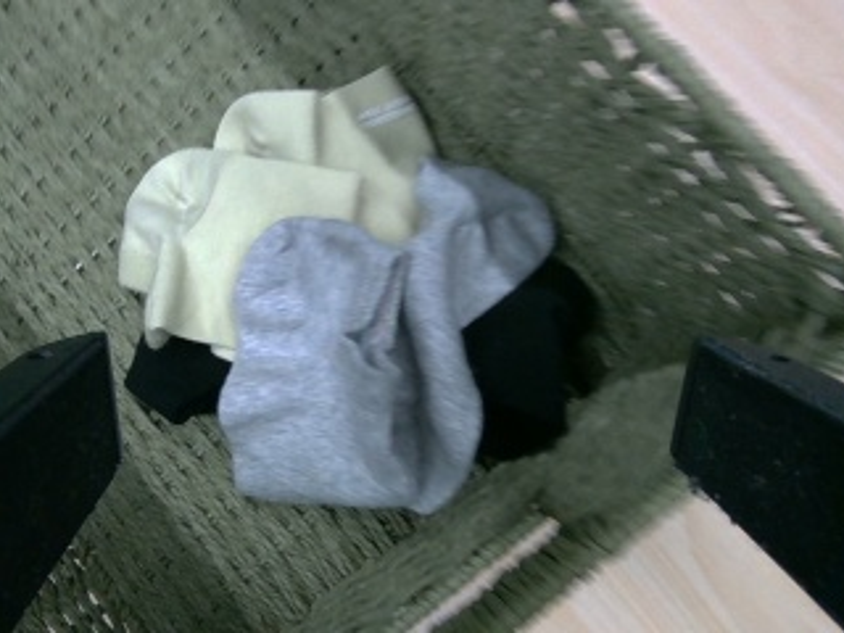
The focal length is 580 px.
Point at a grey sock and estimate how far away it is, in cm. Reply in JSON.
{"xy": [352, 402], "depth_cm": 19.9}
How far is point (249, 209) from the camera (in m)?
0.228
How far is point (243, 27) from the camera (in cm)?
26.7
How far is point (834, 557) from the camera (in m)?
0.067
